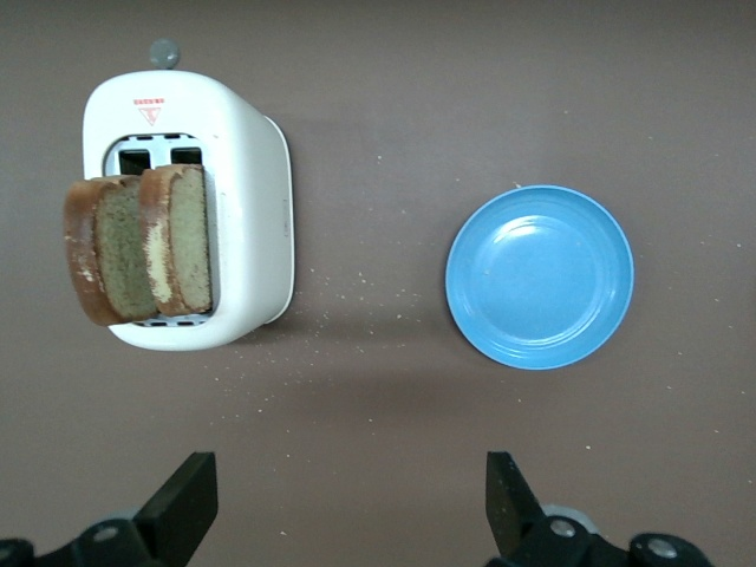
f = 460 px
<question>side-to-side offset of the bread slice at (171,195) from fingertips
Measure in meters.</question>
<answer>0.123 m to the left.</answer>
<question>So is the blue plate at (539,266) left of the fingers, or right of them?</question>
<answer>Right.</answer>
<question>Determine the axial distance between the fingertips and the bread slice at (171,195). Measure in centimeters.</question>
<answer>Around 13.5 cm.</answer>
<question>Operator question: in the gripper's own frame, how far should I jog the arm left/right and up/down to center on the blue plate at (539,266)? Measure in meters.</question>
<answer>0.183 m to the right / 0.057 m up.</answer>
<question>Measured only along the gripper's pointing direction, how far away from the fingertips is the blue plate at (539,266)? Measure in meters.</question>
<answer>Around 0.345 m.</answer>
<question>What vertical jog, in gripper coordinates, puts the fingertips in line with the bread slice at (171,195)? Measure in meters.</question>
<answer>0.110 m up.</answer>
